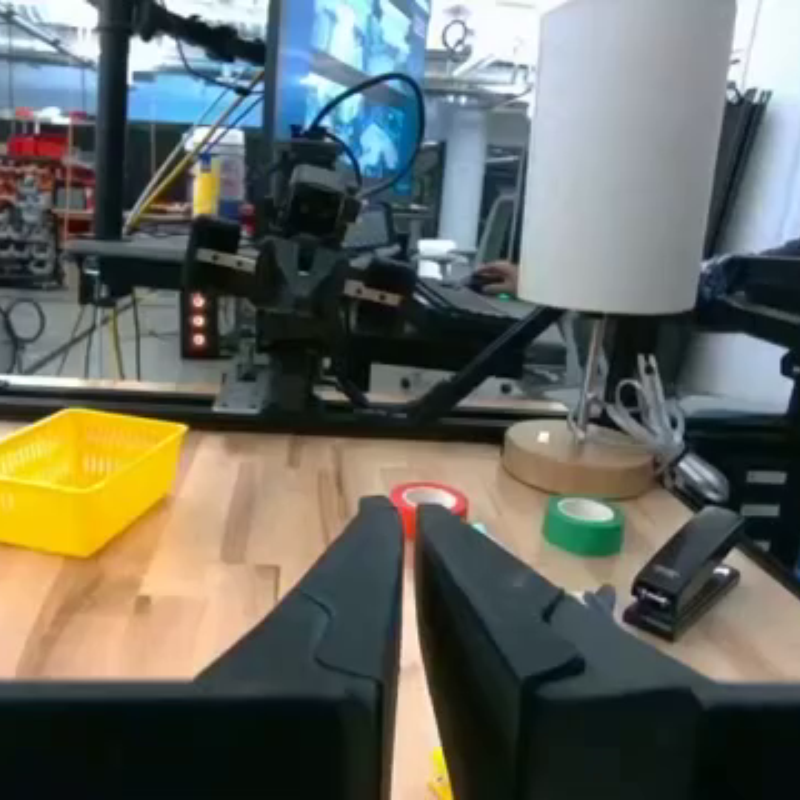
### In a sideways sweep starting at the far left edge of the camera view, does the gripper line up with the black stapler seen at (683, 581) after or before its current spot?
after

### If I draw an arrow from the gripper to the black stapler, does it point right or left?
right

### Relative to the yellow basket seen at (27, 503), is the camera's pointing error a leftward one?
no

